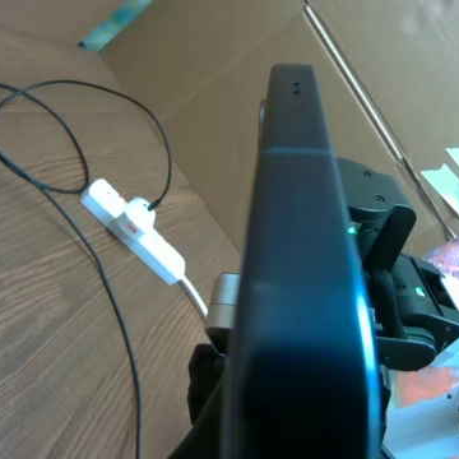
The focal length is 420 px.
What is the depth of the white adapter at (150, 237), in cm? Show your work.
Real size ≈ 20.2 cm
Edges: (93, 183), (184, 268)
Size in pixels = √((184 - 93)² + (268 - 183)²) = 125 px
Distance = focal length · real size / size in pixels = 420 · 20.2 / 125 = 67.9 cm
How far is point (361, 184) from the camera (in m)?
0.236
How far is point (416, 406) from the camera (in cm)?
45.8
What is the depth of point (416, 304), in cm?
27.2
